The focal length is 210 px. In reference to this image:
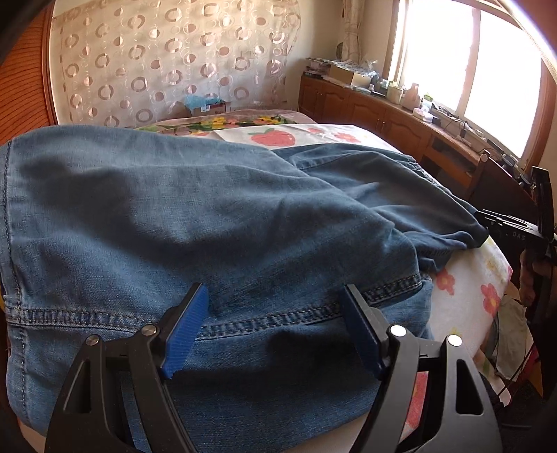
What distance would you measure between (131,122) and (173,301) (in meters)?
2.007

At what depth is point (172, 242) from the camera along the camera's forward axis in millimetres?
121

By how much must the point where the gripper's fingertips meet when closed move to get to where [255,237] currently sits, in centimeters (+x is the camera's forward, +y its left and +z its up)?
(0.3, 1.1, 3.3)

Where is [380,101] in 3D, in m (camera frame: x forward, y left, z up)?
(1.144, -0.745, 0.928)

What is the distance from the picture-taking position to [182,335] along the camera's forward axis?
79 mm

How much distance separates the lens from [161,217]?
0.124 meters

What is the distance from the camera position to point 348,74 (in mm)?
1297

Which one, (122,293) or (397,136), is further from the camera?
(397,136)

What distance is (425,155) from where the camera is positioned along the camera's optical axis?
999mm

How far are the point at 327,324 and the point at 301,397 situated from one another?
0.153 feet

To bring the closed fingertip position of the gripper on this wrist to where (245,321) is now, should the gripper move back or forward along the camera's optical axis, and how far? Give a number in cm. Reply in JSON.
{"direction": "back", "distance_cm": 2.0}

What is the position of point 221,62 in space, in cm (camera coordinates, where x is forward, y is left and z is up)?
(137.7, 43.4, 148.5)

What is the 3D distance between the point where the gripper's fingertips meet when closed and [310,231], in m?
0.045

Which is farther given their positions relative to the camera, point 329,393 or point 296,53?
point 296,53

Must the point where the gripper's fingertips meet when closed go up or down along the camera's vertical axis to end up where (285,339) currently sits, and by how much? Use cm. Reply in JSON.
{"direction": "down", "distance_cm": 2.0}

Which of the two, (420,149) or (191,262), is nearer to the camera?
(191,262)

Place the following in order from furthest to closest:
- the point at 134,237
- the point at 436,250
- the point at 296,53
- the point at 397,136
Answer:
the point at 296,53
the point at 397,136
the point at 436,250
the point at 134,237

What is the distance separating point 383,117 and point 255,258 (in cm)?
153.8

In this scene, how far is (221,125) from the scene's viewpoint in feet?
3.444

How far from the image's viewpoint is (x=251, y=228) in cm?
13.5

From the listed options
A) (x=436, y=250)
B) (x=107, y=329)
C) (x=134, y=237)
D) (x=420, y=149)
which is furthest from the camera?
(x=420, y=149)

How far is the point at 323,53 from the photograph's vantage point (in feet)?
5.172

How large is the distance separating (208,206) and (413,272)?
0.493 feet

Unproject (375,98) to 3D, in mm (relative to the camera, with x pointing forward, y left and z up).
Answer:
(1199, -744, 993)

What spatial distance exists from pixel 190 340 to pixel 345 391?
93 mm

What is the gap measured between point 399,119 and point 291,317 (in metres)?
1.484

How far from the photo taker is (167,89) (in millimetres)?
1344
